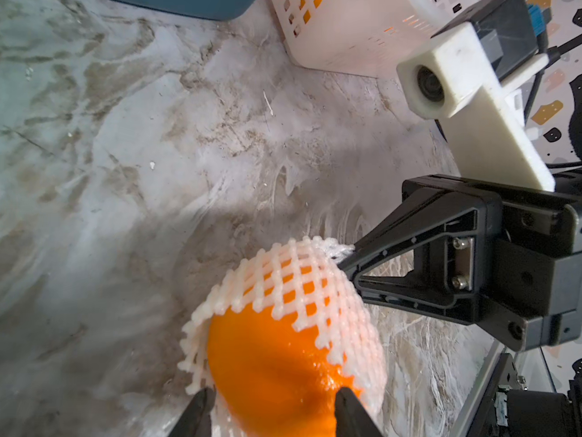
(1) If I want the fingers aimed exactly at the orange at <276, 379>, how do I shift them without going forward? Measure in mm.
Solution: right by 1 mm; up by 3 mm
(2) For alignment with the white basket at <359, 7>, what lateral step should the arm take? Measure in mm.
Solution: right by 56 mm
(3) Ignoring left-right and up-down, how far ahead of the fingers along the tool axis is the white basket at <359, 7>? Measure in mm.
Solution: 172 mm
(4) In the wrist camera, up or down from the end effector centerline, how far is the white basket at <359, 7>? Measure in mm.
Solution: up by 122 mm
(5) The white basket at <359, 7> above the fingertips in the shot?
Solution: yes
